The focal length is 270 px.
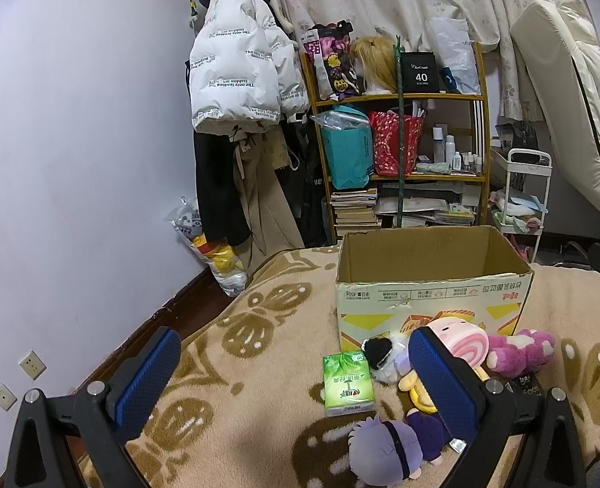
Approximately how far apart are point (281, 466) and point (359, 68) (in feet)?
4.020

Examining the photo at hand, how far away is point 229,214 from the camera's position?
105.1 centimetres

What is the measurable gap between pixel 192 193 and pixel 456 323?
47.63 inches

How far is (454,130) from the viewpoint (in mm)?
1017

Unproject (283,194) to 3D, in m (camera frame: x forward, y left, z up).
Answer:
(1.114, 0.067, 0.207)

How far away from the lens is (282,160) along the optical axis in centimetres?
110.4

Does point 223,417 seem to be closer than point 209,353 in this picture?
Yes

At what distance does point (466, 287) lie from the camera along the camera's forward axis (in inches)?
9.99

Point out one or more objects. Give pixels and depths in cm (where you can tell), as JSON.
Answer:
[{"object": "small black-haired plush", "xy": [382, 353], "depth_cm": 27.5}, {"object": "pink plush bear", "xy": [522, 351]}, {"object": "open cardboard box", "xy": [435, 290], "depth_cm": 26.4}, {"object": "beige patterned blanket", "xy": [255, 404], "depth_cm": 28.9}, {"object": "green tissue pack", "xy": [347, 384], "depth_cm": 26.2}, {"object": "white puffer jacket", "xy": [238, 67], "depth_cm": 67.9}]

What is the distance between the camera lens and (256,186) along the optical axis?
3.599 ft

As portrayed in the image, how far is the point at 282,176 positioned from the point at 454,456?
45.18 inches

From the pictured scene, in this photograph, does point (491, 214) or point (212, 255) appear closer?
point (491, 214)

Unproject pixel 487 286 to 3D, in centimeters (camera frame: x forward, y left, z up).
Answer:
(24.7, -21.0, -4.6)

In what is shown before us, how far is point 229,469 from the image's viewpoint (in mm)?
208

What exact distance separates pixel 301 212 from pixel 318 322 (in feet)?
2.931

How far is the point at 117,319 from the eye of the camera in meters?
0.897

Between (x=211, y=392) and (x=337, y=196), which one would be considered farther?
(x=337, y=196)

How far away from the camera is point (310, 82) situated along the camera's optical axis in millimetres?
922
